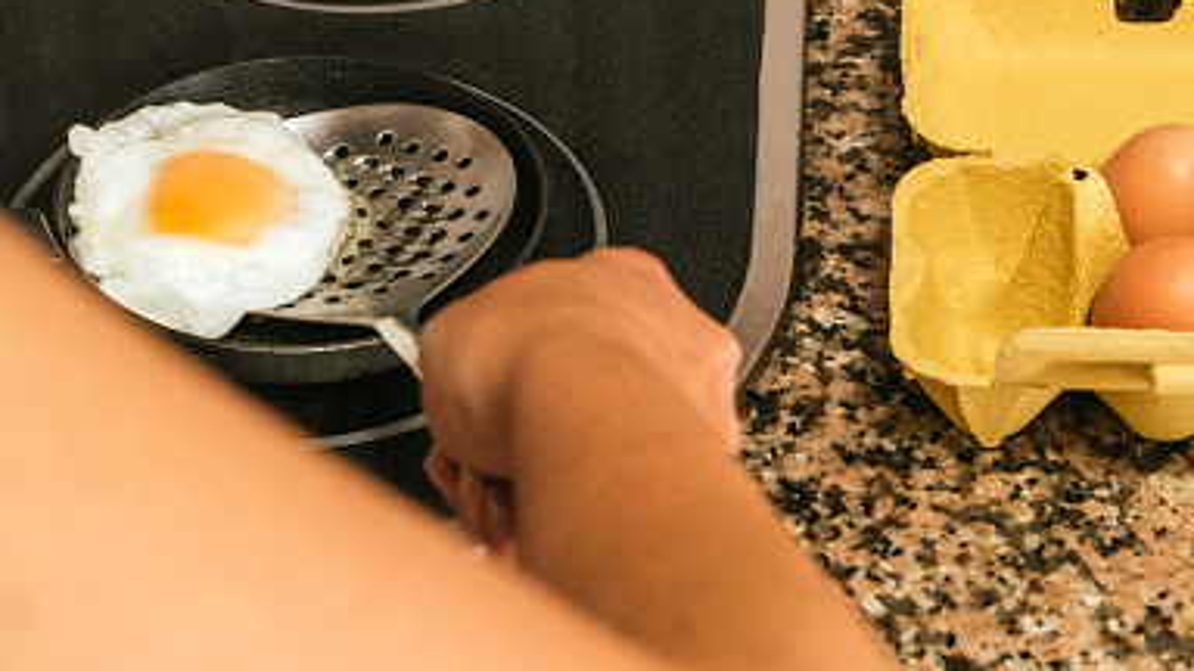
The true width of the metal slotted spatula @ column 405, row 212 is 7.7 cm.
In reality, the fried egg @ column 203, row 212 is 8.8 cm wide.
The camera sees the metal slotted spatula @ column 405, row 212 at a depth of 88.6 cm.
